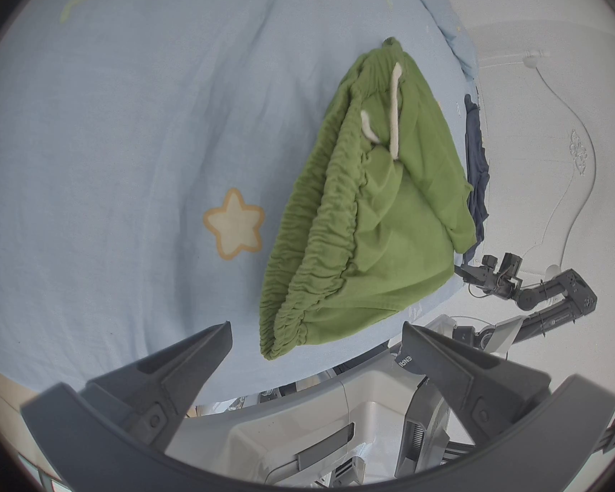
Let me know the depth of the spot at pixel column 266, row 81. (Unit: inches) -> It's about 3.6 inches away.
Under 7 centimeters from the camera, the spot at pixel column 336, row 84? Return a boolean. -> false
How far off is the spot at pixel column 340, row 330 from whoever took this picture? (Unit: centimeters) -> Depth: 12.1 centimeters.
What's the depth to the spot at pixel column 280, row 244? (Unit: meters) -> Somewhere near 0.090 meters.
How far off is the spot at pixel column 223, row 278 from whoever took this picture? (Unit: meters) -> The camera is 0.101 meters from the spot at pixel column 223, row 278.
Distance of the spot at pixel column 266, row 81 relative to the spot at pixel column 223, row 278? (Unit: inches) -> About 4.9 inches apart.
